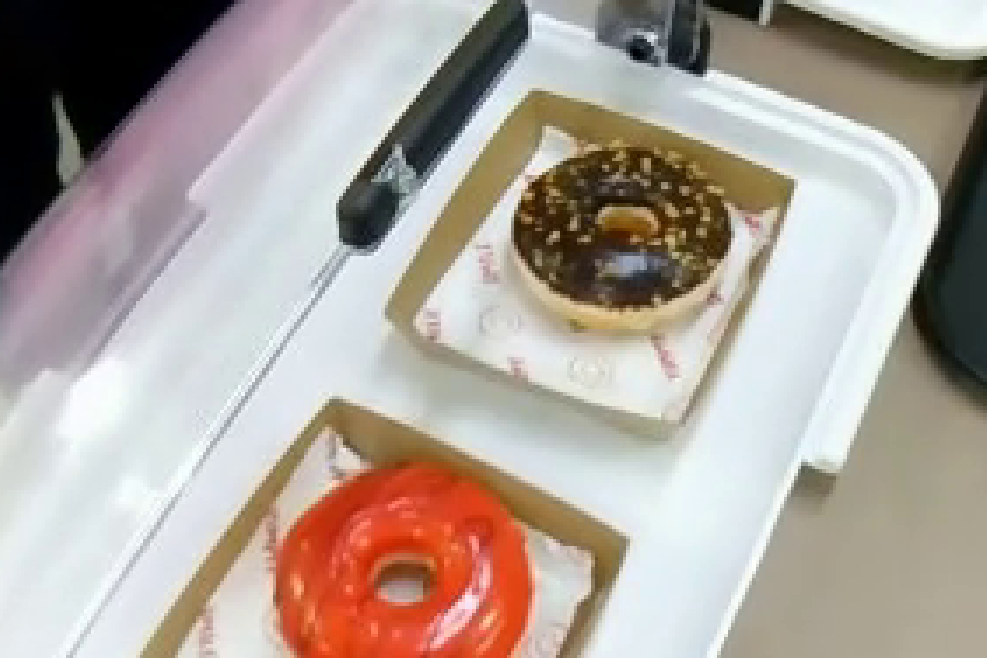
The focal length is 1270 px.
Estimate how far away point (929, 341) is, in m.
0.549
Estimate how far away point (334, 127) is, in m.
0.358
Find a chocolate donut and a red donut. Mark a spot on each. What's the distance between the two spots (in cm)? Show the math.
Chocolate donut: pixel (624, 229), depth ≈ 53.5 cm
Red donut: pixel (390, 656), depth ≈ 41.9 cm
Offset in the image plane ≈ 17.9 cm
Depth offset = 53.5 - 41.9 = 11.6 cm
Total distance = sqrt(offset in the image plane^2 + depth offset^2) = sqrt(17.9^2 + 11.6^2) = 21.3 cm
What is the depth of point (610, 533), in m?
0.451
